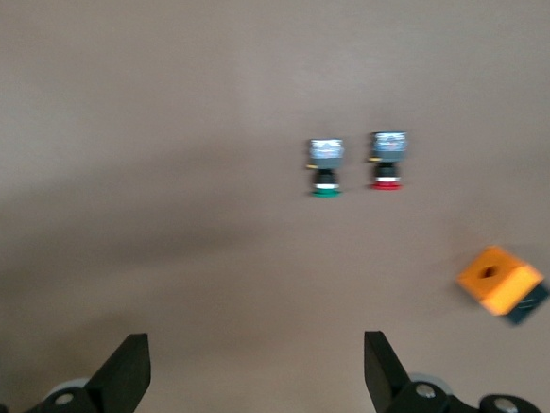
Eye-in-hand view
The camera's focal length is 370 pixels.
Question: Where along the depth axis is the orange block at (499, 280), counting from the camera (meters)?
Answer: The orange block at (499, 280) sits about 0.482m away.

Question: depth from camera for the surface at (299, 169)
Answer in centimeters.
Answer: I'd say 50.9cm.

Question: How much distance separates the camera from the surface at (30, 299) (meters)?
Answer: Its depth is about 0.549m.

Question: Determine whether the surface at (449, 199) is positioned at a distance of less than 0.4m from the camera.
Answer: No.

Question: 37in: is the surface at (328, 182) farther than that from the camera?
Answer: No.

